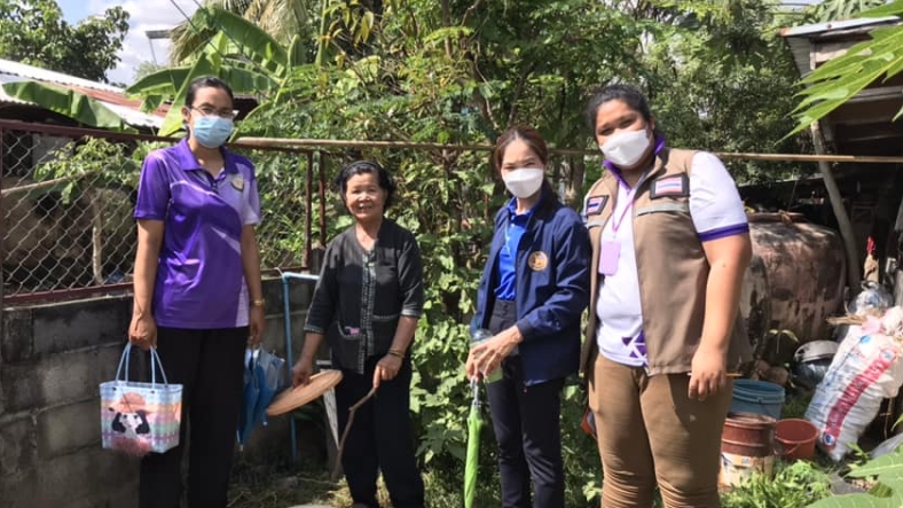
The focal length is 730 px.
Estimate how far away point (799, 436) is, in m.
4.918
